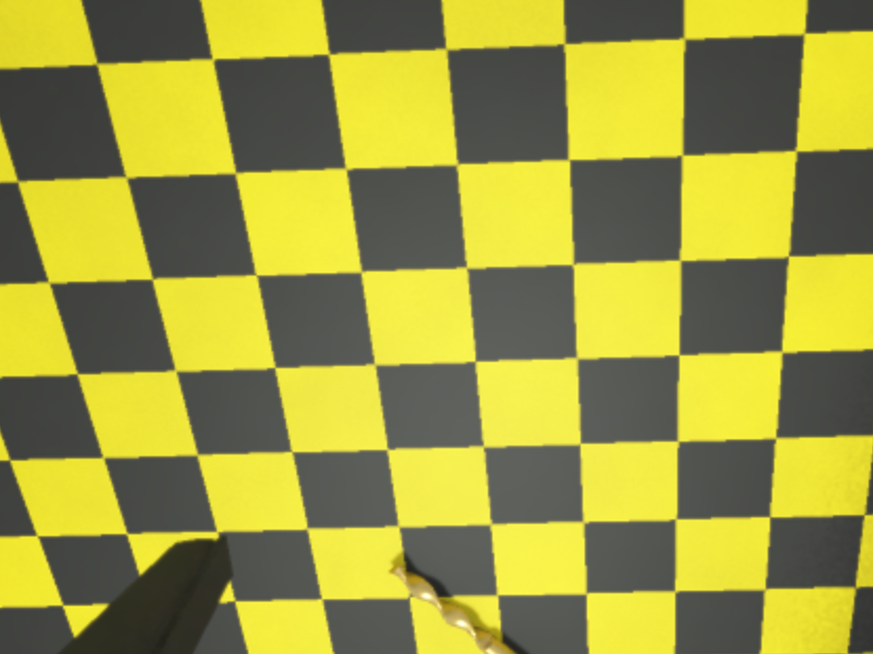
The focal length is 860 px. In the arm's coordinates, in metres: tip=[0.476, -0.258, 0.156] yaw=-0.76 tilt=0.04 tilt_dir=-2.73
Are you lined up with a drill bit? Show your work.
Drill bit: at (463, 623)
Where the gripper would land: (609, 216)
Offset right in the image: about -0.037 m
Offset up in the image: about -0.115 m
Image right, in the arm's axes = (cos(yaw), sin(yaw)) = (cos(-0.76), sin(-0.76)) = (0.725, -0.689)
Image up, in the arm's axes = (-sin(yaw), cos(yaw)) = (0.689, 0.725)
Move = offset right * image right + offset up * image up = -0.037 * (0.725, -0.689) + (-0.115) * (0.689, 0.725) = (-0.106, -0.058) m
New position = tip + move = (0.476, -0.258) + (-0.106, -0.058) = (0.370, -0.316) m
Length of the move = sqrt((-0.106)^2 + (-0.058)^2) = 0.121 m
Lined up (within 0.02 m)? 0.121 >= 0.02, so no
